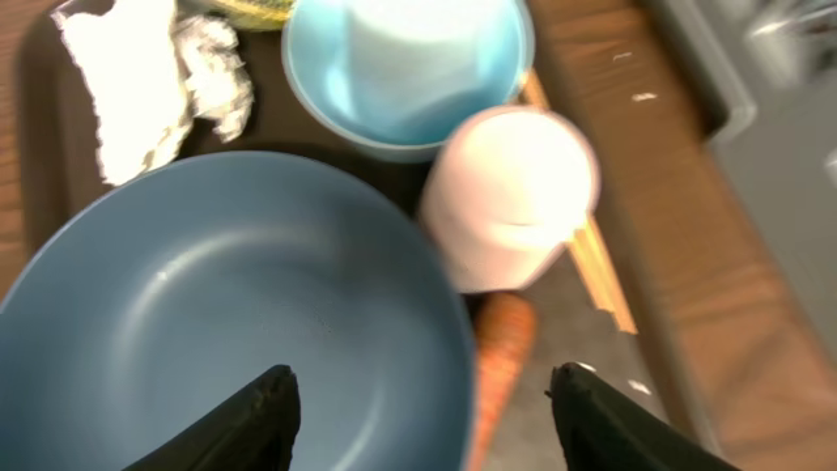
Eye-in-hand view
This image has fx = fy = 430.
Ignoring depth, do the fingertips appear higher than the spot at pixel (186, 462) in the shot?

yes

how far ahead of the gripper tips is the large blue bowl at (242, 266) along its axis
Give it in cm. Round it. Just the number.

12

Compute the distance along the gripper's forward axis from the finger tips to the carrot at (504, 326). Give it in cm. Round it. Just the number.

9

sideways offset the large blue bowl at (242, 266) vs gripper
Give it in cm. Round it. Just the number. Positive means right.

-9

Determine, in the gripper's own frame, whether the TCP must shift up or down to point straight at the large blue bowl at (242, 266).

down

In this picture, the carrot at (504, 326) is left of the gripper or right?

right

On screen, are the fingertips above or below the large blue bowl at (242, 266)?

below

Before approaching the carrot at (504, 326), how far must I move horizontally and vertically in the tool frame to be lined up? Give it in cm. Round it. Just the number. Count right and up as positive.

[4, -5]

